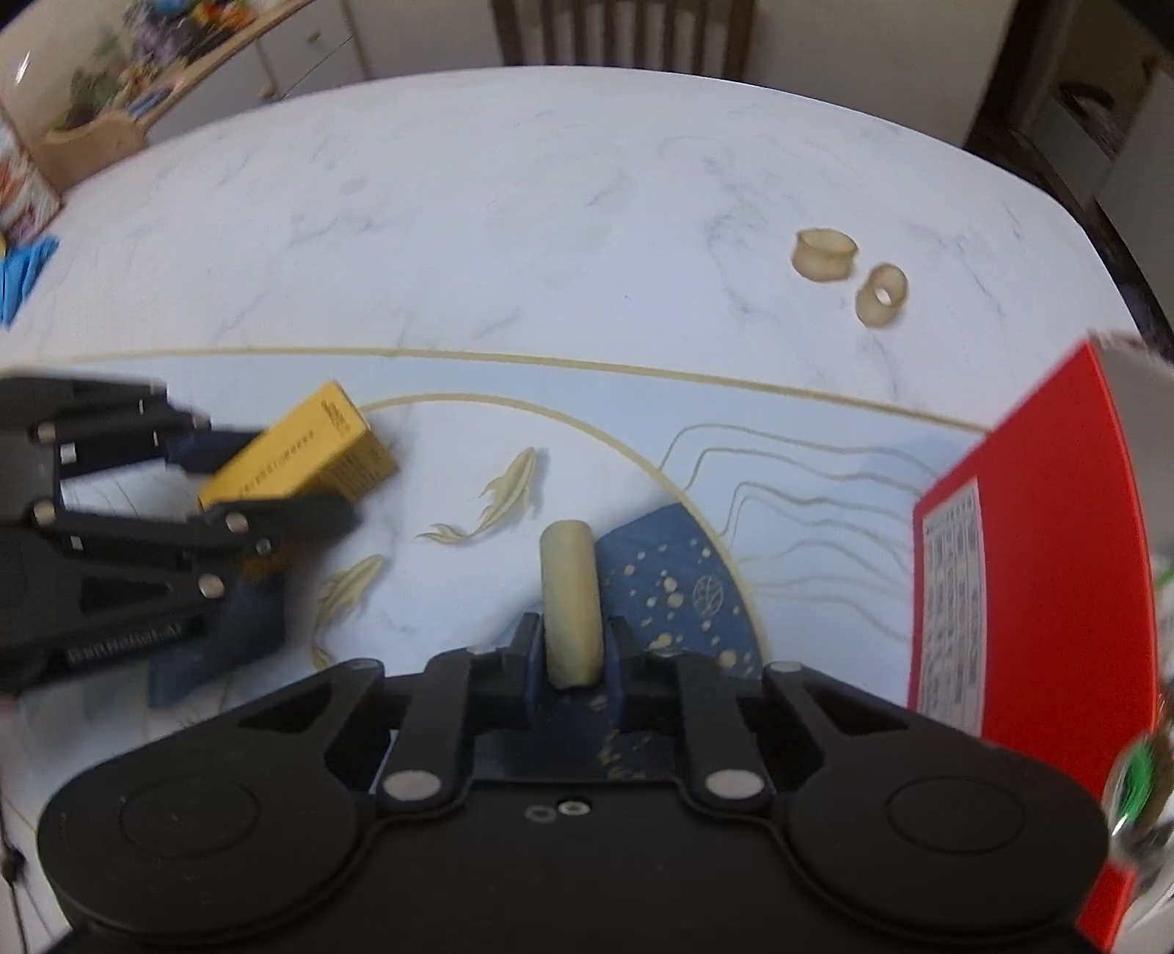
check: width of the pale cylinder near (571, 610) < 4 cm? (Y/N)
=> Y.
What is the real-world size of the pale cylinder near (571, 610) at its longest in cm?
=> 4.7
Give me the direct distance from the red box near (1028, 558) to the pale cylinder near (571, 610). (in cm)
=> 12.5
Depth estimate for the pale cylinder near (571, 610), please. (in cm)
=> 14.1
